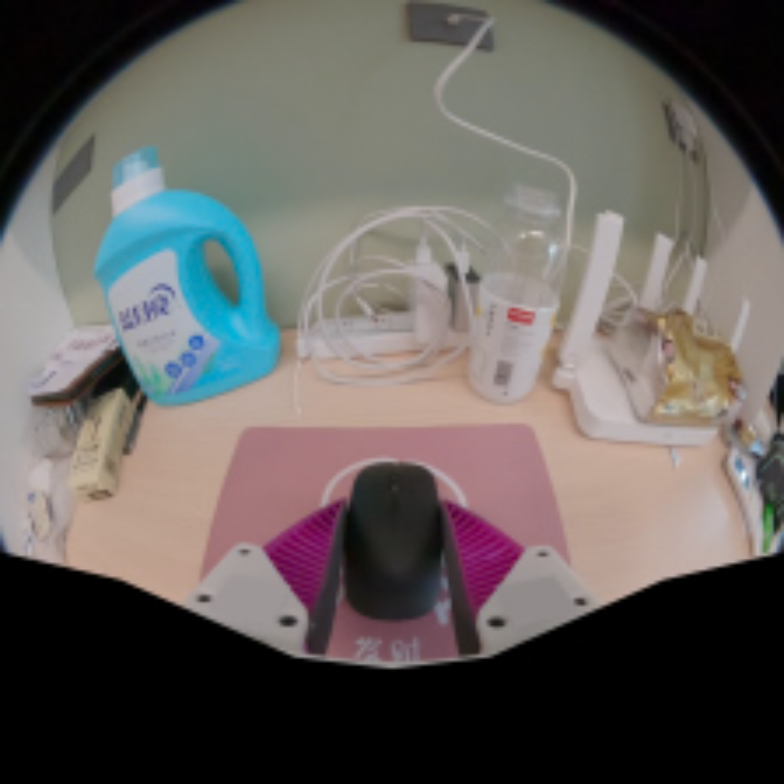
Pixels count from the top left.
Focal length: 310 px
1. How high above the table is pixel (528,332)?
0.083 m
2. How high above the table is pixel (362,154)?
0.204 m
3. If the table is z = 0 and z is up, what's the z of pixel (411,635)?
0.000 m
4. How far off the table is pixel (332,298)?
0.042 m
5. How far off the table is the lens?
0.202 m
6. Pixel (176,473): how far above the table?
0.000 m
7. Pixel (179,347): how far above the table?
0.070 m
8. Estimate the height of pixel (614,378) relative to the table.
0.036 m
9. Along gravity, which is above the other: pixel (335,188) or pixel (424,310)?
pixel (335,188)
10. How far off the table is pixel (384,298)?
0.038 m
